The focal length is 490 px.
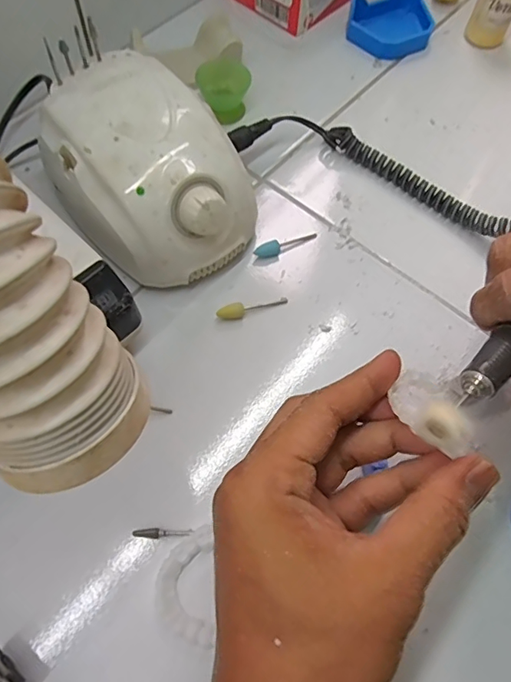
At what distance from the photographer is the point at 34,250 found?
0.14 meters

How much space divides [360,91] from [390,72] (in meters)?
0.04

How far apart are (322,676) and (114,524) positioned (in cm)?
15.3

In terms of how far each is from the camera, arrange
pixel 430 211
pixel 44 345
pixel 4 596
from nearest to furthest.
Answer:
pixel 44 345 → pixel 4 596 → pixel 430 211

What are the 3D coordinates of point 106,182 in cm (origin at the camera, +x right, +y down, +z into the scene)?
(-8.8, -9.4, 29.2)

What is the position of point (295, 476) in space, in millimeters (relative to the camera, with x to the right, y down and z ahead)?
(15, 52, 189)

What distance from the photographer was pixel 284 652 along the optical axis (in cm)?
16.4

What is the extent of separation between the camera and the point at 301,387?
31.6cm

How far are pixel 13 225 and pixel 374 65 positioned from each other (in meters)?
0.42

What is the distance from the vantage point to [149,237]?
30.1 centimetres

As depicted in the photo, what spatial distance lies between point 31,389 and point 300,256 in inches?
9.55

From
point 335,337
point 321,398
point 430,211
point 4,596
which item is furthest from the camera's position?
point 430,211

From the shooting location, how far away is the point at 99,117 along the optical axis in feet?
0.97

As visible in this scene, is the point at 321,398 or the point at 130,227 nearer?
the point at 321,398

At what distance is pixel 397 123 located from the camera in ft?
1.38

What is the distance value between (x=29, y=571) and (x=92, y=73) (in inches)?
11.73

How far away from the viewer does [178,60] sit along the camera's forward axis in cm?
44.0

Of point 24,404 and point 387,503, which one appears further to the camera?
point 387,503

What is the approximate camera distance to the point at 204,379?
1.038 ft

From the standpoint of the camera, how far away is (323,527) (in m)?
0.18

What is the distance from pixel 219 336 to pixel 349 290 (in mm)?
97

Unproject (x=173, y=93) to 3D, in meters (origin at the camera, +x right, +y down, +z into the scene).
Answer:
(-0.052, -0.156, 0.310)

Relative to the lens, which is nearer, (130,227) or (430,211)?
(130,227)
